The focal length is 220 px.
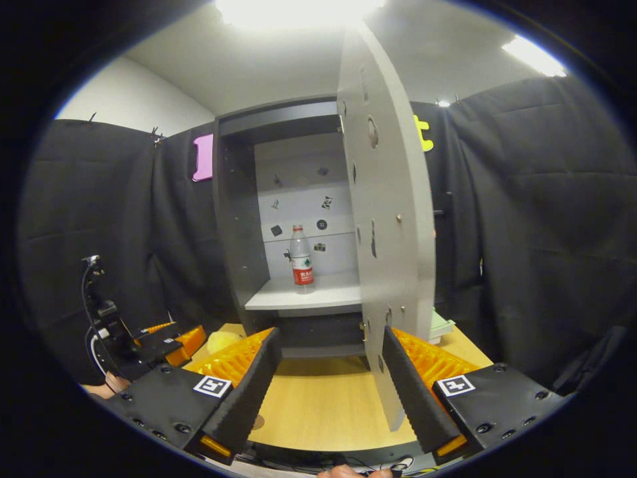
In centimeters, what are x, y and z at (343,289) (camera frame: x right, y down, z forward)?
(7.0, 16.4, 58.8)

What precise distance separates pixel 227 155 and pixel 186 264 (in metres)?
0.632

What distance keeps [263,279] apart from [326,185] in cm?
44.5

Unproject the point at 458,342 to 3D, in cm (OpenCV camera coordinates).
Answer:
(49.3, 41.9, 55.0)

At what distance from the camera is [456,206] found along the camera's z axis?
0.895 m

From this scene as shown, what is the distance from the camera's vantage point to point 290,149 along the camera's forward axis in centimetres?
74.4

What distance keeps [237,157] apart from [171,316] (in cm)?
94.4

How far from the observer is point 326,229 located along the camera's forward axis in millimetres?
773

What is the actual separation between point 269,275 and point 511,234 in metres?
1.080

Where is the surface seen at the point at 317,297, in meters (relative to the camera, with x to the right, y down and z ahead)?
(-0.004, 0.180, 0.558)

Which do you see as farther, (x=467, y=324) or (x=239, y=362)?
(x=467, y=324)

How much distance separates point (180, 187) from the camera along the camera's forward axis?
0.841 metres

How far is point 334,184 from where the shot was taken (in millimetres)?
757

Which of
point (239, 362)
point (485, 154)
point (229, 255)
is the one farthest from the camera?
point (485, 154)

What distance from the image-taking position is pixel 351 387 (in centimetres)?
47.6

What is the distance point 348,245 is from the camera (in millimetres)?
777

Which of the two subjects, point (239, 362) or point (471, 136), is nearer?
point (239, 362)

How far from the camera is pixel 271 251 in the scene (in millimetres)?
781

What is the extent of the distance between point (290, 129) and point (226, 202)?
0.330 metres

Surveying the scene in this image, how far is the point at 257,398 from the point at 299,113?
2.129ft

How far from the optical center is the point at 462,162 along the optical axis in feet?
2.865

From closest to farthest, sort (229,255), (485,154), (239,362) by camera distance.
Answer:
(239,362), (229,255), (485,154)
